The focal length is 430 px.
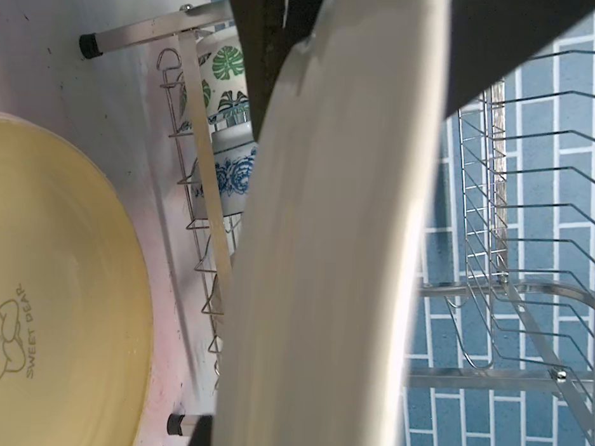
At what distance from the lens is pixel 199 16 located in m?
0.264

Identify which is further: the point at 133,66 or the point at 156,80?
the point at 156,80

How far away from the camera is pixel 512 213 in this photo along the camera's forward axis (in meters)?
0.623

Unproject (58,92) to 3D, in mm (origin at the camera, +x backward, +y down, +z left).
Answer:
(-261, -81, 158)

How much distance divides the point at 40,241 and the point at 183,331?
0.226m

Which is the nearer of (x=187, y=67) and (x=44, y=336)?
(x=44, y=336)

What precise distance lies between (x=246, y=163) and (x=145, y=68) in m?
0.157

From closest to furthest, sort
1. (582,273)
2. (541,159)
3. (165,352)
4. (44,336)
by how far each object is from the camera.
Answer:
(44,336) → (165,352) → (541,159) → (582,273)

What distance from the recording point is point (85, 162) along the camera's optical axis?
0.745ft

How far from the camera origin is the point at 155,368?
37.0cm

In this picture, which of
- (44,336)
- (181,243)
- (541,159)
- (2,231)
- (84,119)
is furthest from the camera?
(541,159)

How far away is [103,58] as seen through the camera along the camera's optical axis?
0.310 metres

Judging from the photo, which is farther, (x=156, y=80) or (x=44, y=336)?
(x=156, y=80)

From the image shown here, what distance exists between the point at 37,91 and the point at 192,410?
327 mm

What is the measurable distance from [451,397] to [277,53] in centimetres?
72.9

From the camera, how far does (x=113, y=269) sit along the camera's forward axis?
0.875ft

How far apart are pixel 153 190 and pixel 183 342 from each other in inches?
5.85

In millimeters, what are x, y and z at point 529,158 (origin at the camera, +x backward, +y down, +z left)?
(-598, -81, -296)

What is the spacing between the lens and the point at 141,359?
0.925ft

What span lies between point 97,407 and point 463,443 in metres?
0.650

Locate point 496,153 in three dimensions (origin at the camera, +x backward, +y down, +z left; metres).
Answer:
(-0.552, -0.081, -0.237)

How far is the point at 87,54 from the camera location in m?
0.287

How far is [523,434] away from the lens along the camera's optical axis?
0.720m
